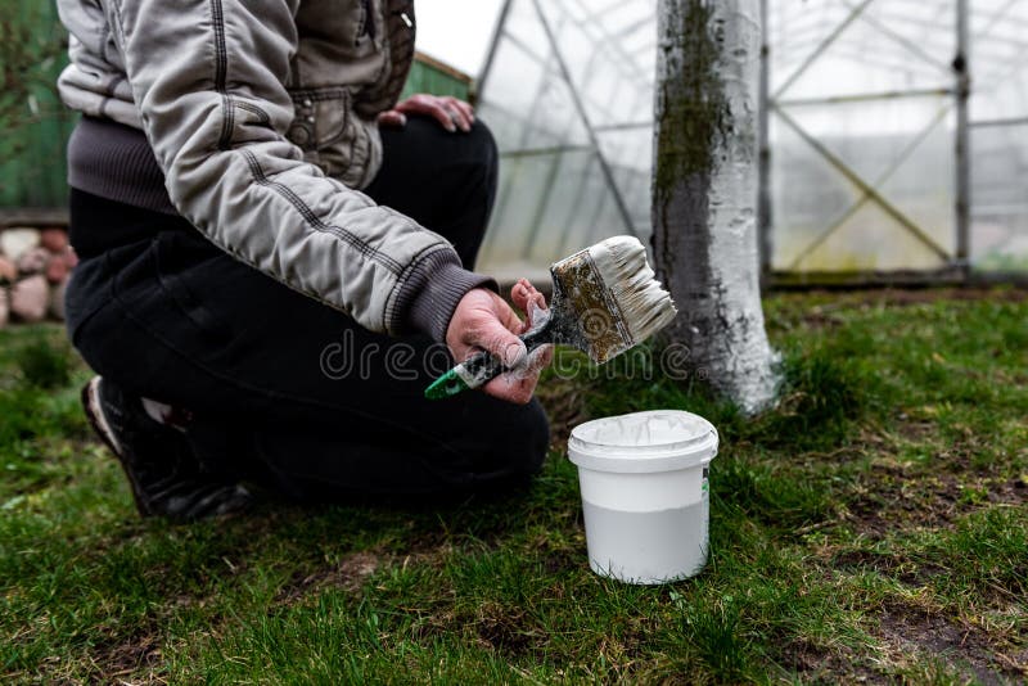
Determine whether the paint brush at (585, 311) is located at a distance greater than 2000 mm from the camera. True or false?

false

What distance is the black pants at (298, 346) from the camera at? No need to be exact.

I'd say 123 cm.

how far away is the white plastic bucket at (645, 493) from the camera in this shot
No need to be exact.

About 107 cm.

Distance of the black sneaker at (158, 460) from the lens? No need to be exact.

136 cm from the camera.

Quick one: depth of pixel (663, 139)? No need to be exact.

147 cm or so.

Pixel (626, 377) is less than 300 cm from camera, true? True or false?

true

